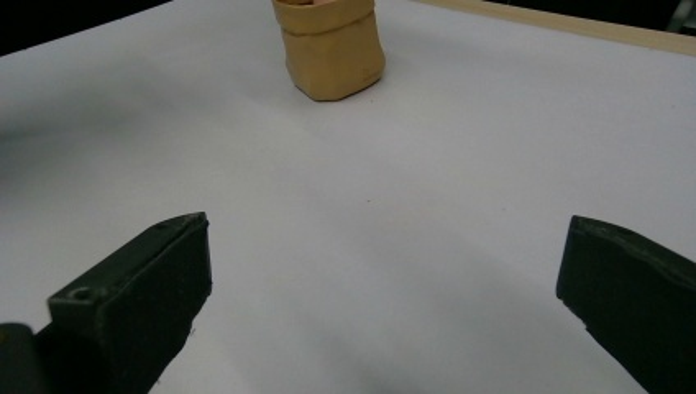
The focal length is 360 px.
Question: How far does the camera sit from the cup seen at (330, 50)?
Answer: 26.9 centimeters.

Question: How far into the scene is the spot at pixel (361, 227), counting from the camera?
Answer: 20.6 centimeters.

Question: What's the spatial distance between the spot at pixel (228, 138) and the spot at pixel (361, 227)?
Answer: 14.4 centimeters.

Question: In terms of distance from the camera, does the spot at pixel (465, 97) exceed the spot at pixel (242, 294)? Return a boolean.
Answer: True

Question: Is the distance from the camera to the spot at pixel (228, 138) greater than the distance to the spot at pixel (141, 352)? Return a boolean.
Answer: True

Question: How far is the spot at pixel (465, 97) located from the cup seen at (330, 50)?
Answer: 11.2 centimeters.

